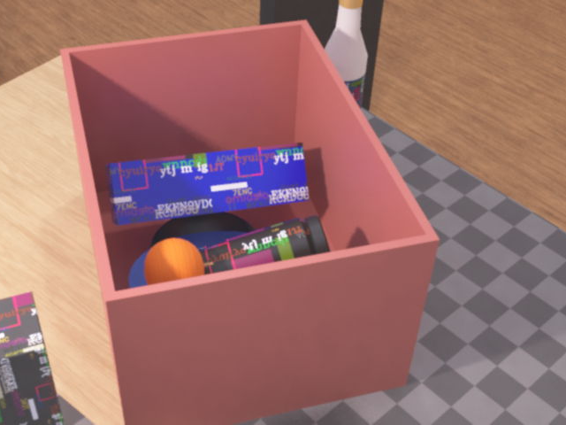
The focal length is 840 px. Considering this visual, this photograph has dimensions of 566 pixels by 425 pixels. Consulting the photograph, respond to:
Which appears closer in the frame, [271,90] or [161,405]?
[161,405]

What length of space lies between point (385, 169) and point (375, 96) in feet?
6.38

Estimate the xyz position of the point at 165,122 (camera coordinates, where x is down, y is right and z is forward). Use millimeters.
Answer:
(-115, -150, 1068)

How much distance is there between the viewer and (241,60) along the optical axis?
3.409 ft

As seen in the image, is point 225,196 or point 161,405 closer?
point 161,405

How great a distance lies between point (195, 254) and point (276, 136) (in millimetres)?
359

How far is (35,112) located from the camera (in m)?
1.24

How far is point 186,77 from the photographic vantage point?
1.03m

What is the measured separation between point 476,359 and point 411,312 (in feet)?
0.53

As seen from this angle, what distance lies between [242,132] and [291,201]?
160mm

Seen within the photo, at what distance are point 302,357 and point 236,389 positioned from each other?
7.3cm

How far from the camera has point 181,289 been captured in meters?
0.70

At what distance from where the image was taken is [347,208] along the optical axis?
0.97 meters

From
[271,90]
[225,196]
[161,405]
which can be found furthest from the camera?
[271,90]

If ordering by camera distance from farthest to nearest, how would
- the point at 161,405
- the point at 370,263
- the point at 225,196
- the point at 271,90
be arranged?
1. the point at 271,90
2. the point at 225,196
3. the point at 161,405
4. the point at 370,263

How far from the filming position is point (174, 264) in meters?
0.80

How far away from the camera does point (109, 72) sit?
1.00 meters

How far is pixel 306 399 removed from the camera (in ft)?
2.85

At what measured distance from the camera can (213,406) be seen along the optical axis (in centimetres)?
83.1

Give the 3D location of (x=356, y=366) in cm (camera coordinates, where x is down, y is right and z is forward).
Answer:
(15.6, 7.5, 85.5)

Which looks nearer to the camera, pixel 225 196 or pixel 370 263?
pixel 370 263

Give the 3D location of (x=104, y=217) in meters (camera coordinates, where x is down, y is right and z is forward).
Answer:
(0.006, -0.230, 1.077)

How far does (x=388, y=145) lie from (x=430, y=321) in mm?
330
